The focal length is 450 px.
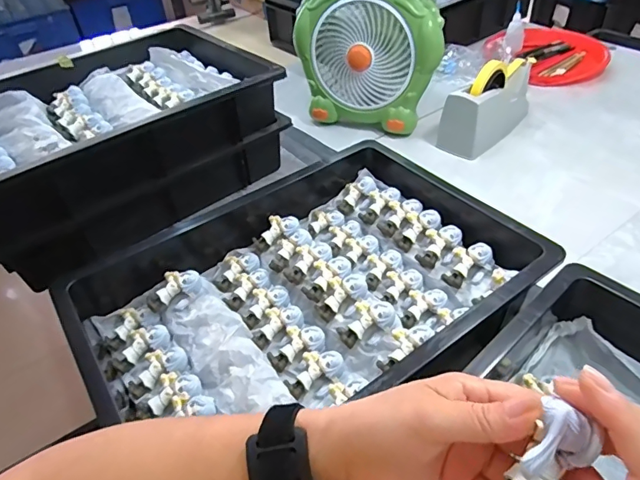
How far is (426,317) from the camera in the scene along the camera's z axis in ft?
1.637

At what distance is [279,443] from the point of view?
25.3cm

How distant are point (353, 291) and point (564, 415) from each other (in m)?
0.283

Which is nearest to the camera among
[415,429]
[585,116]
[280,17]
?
[415,429]

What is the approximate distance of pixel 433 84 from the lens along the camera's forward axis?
0.992 m

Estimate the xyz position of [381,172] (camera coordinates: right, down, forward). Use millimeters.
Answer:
(88, -96, 641)

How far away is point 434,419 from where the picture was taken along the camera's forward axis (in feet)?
0.740

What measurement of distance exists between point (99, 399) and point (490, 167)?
634 mm

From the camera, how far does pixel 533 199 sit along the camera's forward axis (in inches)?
26.26

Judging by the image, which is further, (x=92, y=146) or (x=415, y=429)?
(x=92, y=146)

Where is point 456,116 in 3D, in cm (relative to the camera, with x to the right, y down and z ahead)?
(22.0, -19.9, 72.9)

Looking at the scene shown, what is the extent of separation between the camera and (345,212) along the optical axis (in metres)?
0.621

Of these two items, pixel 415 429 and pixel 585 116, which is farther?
pixel 585 116

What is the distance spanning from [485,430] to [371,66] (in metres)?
0.677

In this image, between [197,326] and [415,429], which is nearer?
[415,429]

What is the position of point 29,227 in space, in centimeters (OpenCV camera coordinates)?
(-35.6, -1.6, 55.3)

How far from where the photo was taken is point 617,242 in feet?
1.921

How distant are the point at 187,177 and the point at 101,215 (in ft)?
0.404

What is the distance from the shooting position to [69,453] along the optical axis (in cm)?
28.4

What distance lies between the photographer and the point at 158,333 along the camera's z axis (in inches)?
19.40

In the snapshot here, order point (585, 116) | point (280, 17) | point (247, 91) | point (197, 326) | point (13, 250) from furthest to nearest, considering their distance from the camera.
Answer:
point (280, 17) → point (585, 116) → point (247, 91) → point (13, 250) → point (197, 326)

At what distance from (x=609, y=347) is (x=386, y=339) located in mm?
212

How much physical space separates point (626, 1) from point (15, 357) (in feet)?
9.831
